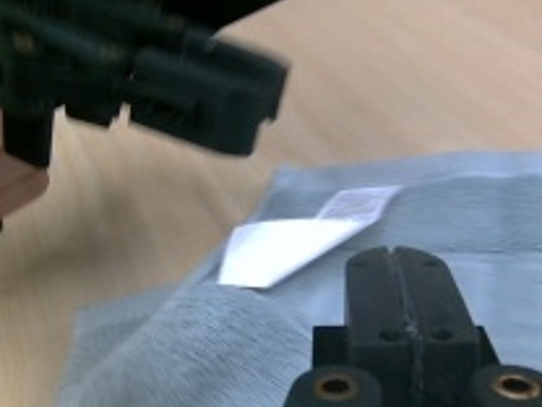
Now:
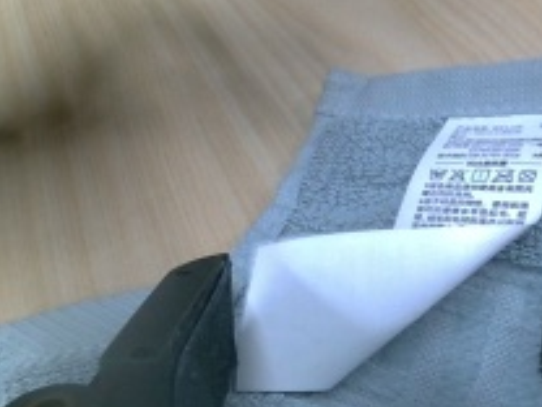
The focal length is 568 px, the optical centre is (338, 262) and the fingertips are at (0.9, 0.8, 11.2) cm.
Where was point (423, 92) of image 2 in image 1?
[327, 177]
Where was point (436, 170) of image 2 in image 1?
[331, 213]
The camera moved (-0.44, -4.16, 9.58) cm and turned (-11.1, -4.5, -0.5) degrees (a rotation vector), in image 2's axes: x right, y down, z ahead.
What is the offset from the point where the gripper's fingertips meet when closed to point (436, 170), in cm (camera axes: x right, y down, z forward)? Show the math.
Match in image 1: (331, 213)
Lens distortion: small
With the camera's turn undone = (331, 213) rotated by (11.1, 4.5, 0.5) degrees = (377, 99)
Parallax in y = 99 − 170 = -71 px
Pixels from centre = 99 − 262 = -163 px
Depth = (focal length × move down − pixels from centre × move ahead) / parallax = (568 × (-4.16) − (-163) × 9.58) / (-71) = (-2362.88 − (-1561.54)) / (-71) = -801.34 / (-71) = 11.3 cm
Right of the camera = (x − centre x) × depth / focal length = (436 − 338) × 11.3 / 568 = 1.9 cm
Down from the camera = (y − centre y) × depth / focal length = (170 − 262) × 11.3 / 568 = -1.8 cm
From the fingertips = (right, down, depth) − fingertips = (1.9, -1.8, 11.3) − (0.9, 0.8, 11.2) = (1.0, -2.6, 0.1) cm
Between the fingers? no
